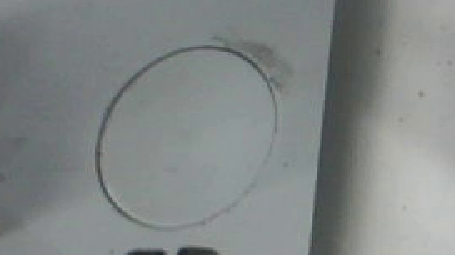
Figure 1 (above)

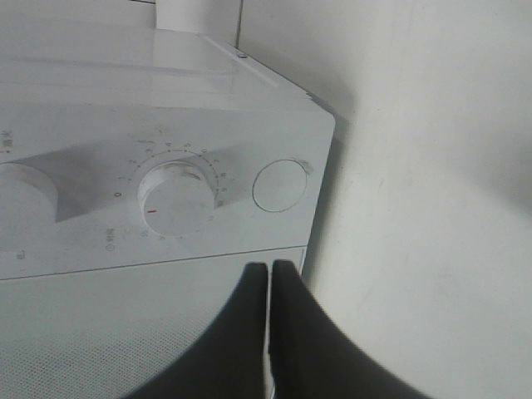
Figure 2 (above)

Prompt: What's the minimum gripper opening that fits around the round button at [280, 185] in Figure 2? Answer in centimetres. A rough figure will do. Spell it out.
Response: Three centimetres.

